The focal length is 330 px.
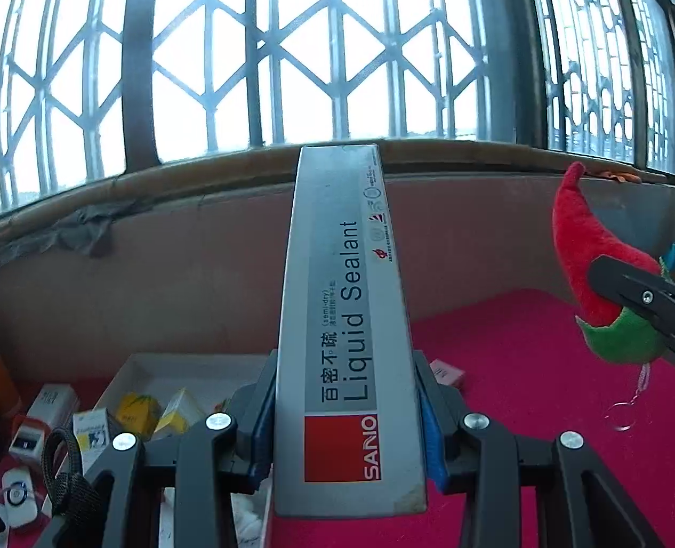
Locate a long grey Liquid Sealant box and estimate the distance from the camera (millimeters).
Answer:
[345, 319], 105 millimeters

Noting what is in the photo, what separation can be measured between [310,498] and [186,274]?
0.413 meters

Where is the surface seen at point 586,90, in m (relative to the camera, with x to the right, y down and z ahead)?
(0.926, -0.690, 0.820)

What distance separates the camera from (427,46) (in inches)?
24.97

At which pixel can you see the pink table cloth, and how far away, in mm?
[537,394], 359 mm

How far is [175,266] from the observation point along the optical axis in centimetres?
41.8

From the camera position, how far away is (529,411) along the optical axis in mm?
335

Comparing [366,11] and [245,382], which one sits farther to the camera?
[366,11]

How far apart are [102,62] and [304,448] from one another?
754mm

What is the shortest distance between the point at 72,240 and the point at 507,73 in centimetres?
97.5

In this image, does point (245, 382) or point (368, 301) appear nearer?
point (368, 301)

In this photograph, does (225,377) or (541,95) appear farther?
(541,95)

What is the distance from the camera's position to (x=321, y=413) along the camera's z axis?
87 millimetres

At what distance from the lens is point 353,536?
0.226 meters

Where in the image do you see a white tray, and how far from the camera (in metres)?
(180, 372), 0.422 metres

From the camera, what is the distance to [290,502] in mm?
72

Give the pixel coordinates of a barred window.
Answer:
(297, 47)

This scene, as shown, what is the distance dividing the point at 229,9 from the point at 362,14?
0.965ft

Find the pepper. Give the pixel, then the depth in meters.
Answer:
(580, 235), 0.133 meters

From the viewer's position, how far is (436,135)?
0.725 meters

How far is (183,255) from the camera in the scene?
1.367ft

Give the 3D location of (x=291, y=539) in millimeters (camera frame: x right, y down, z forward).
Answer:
(-43, 241, 224)
